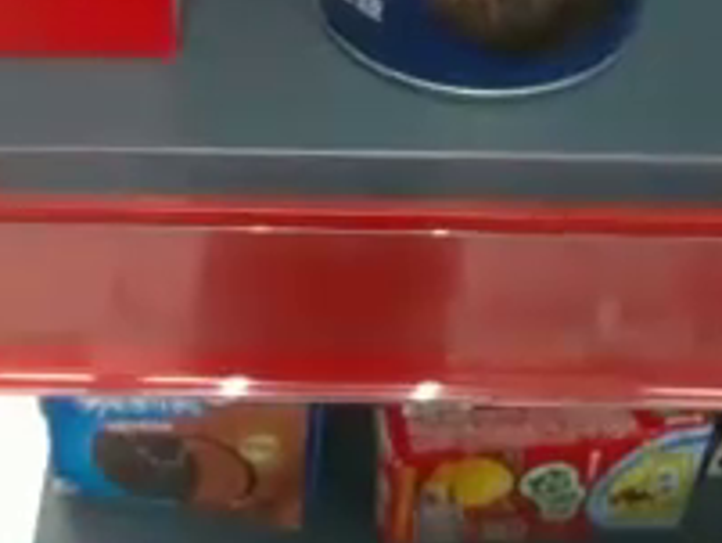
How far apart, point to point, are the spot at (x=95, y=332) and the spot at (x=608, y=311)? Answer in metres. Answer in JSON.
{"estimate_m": 0.10}
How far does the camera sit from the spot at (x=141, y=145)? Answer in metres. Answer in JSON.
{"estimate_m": 0.22}
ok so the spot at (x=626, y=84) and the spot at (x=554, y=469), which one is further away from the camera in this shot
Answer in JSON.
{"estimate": "spot at (x=554, y=469)"}
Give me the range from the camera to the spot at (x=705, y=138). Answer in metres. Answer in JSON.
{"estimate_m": 0.23}
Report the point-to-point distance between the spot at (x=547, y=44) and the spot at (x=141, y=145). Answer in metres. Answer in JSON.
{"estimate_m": 0.08}
